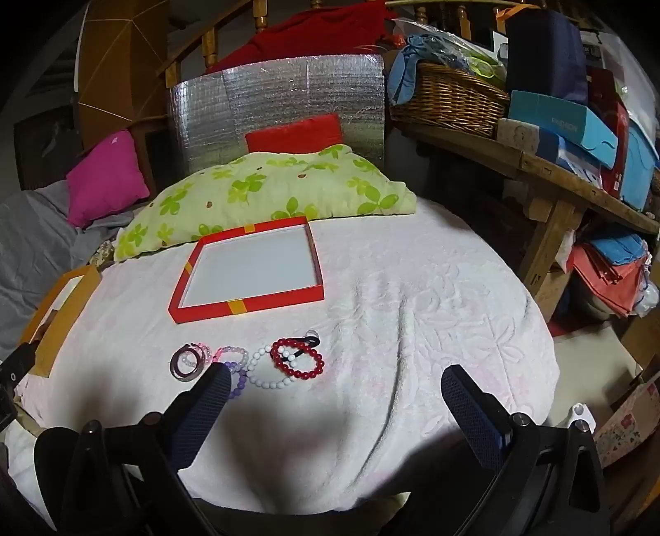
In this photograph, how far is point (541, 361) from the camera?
29.0 centimetres

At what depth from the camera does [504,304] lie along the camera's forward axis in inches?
14.92

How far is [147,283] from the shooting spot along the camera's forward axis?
1.525 ft

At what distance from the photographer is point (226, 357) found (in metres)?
0.319

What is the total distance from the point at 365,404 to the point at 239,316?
9.08 inches

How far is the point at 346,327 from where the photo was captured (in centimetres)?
35.2

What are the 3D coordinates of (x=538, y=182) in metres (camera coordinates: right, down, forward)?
(0.392, -0.209, 0.335)

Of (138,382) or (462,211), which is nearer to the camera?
(138,382)

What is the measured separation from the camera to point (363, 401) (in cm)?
27.4

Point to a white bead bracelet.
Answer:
(268,371)

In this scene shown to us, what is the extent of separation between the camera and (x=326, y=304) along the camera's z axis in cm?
39.1

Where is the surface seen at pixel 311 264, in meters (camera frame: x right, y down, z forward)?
(-0.042, -0.050, 0.471)

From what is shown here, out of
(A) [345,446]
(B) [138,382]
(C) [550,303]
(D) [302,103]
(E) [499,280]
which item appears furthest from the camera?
(D) [302,103]

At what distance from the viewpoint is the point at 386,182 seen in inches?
24.77

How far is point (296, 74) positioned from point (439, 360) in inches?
45.33

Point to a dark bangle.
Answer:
(188, 363)

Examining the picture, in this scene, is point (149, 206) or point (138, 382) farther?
point (149, 206)

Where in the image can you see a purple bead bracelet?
(240, 371)

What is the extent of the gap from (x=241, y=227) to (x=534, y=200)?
692 mm

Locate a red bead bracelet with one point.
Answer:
[297,359]

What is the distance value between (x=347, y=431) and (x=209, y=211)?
0.587m

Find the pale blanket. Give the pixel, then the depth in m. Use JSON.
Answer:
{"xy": [413, 309], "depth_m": 0.376}
